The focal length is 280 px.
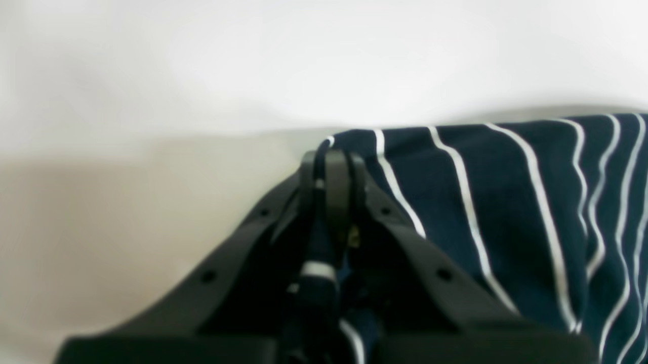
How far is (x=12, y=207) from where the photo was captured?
10.7cm

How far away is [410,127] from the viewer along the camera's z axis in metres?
0.136

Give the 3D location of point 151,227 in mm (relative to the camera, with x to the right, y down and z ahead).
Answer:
(-75, 18, 115)

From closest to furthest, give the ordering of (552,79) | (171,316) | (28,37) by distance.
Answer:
1. (171,316)
2. (28,37)
3. (552,79)

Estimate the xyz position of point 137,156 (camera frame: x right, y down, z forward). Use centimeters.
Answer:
(-8.0, -1.2, 11.4)

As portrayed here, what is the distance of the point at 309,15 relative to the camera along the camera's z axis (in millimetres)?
126

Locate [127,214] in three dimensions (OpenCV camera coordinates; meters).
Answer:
(-0.084, 0.012, 0.114)

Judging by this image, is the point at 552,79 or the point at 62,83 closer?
the point at 62,83

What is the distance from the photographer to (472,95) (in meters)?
0.141

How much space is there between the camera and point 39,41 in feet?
0.352

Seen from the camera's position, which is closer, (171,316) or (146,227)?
(171,316)

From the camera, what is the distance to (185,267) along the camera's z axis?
0.388ft

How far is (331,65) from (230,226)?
87 mm

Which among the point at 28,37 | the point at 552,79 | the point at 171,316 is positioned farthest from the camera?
the point at 552,79

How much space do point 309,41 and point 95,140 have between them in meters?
0.100

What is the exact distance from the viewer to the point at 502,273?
0.456 ft

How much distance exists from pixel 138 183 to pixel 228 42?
71 millimetres

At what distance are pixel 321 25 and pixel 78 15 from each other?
3.95 inches

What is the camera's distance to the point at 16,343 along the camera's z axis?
10.8 cm

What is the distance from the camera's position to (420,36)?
0.136 m

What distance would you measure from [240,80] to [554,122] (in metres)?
0.164

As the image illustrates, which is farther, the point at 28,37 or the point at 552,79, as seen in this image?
the point at 552,79

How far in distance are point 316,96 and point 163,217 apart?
8.5cm
